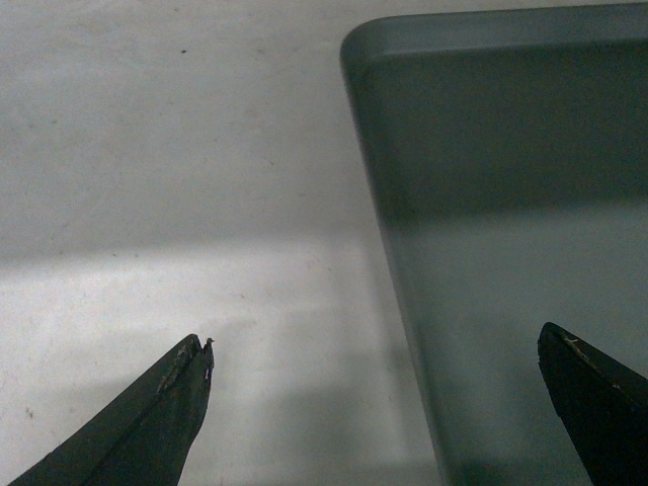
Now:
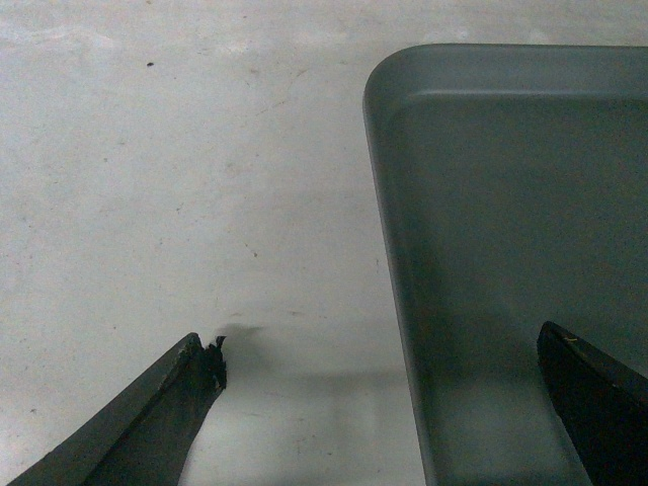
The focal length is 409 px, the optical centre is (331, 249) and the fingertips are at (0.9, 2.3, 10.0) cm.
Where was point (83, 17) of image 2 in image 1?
[130, 24]
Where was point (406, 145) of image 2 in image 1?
[377, 95]
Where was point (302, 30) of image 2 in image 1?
[293, 20]
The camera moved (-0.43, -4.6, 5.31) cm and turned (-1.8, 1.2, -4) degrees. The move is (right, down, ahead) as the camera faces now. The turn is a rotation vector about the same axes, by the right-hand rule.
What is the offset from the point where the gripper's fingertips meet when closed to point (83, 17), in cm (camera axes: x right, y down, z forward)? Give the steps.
In image 1: (130, 24)
Lens distortion: small
With the camera's turn undone = (130, 24) rotated by (1.8, -1.2, 4) degrees = (133, -10)
Disparity in x = 133 - 83 = 50 px
Pixels from centre = 133 - 331 = -198 px
Depth = (focal length * move right - pixels from centre * move ahead) / disparity = (409 * (-0.43) - (-198) * 5.31) / 50 = (-175.87 - (-1051.38)) / 50 = 875.51 / 50 = 17.5 cm
Right of the camera = (x - centre x) * depth / focal length = (83 - 331) * 17.5 / 409 = -10.6 cm
Down from the camera = (y - centre y) * depth / focal length = (17 - 249) * 17.5 / 409 = -9.9 cm
Offset = (right, down, depth) - fingertips = (-10.6, -9.9, 17.5) - (0.9, 2.3, 10.0) = (-11.5, -12.2, 7.5) cm
Would closing now pinch that exact spot? no
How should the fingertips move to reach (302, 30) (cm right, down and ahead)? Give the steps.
In image 1: (293, 20)
Lens distortion: small
With the camera's turn undone = (293, 20) rotated by (1.8, -1.2, 4) degrees = (300, 0)
Disparity in y = 0 - 30 = -30 px
Pixels from centre = 0 - 249 = -249 px
Depth = (focal length * move down - pixels from centre * move ahead) / disparity = (409 * (-4.6) - (-249) * 5.31) / (-30) = (-1881.4 - (-1322.19)) / (-30) = -559.21 / (-30) = 18.6 cm
Right of the camera = (x - centre x) * depth / focal length = (302 - 331) * 18.6 / 409 = -1.3 cm
Down from the camera = (y - centre y) * depth / focal length = (30 - 249) * 18.6 / 409 = -10.0 cm
Offset = (right, down, depth) - fingertips = (-1.3, -10.0, 18.6) - (0.9, 2.3, 10.0) = (-2.2, -12.3, 8.6) cm
Would closing now pinch that exact spot? no
